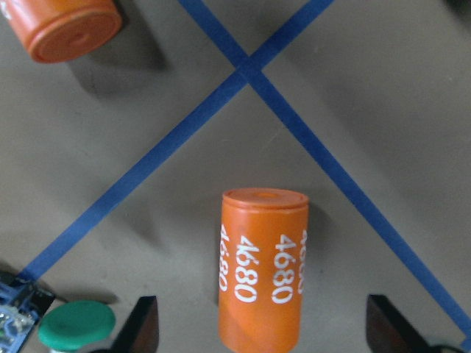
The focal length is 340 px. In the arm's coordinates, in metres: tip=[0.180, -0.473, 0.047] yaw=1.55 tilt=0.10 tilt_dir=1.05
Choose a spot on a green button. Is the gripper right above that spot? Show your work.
Green button: pixel (77, 323)
Where the gripper would land: (261, 293)
Error right in the image ≈ -0.096 m
Error up in the image ≈ -0.022 m
Image right, in the arm's axes = (cos(yaw), sin(yaw)) = (cos(1.55), sin(1.55)) = (0.021, 1.000)
Image up, in the arm's axes = (-sin(yaw), cos(yaw)) = (-1.000, 0.021)
Move = error right × image right + error up × image up = -0.096 × (0.021, 1.000) + (-0.022) × (-1.000, 0.021) = (0.020, -0.096) m
Target = tip + move = (0.180, -0.473) + (0.020, -0.096) = (0.200, -0.569) m
Distance to move = √(0.020² + (-0.096)²) = 0.098 m
Lined up (within 0.02 m)? 0.098 ≥ 0.02, so no
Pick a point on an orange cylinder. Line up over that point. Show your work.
Orange cylinder: pixel (263, 234)
Where the gripper would land: (261, 293)
Error right in the image ≈ 0.001 m
Error up in the image ≈ 0.029 m
Image right, in the arm's axes = (cos(yaw), sin(yaw)) = (cos(1.55), sin(1.55)) = (0.021, 1.000)
Image up, in the arm's axes = (-sin(yaw), cos(yaw)) = (-1.000, 0.021)
Move = error right × image right + error up × image up = 0.001 × (0.021, 1.000) + 0.029 × (-1.000, 0.021) = (-0.029, 0.002) m
Target = tip + move = (0.180, -0.473) + (-0.029, 0.002) = (0.151, -0.471) m
Distance to move = √((-0.029)² + 0.002²) = 0.029 m
Lined up to begin with (within 0.02 m)? 0.029 ≥ 0.02, so no
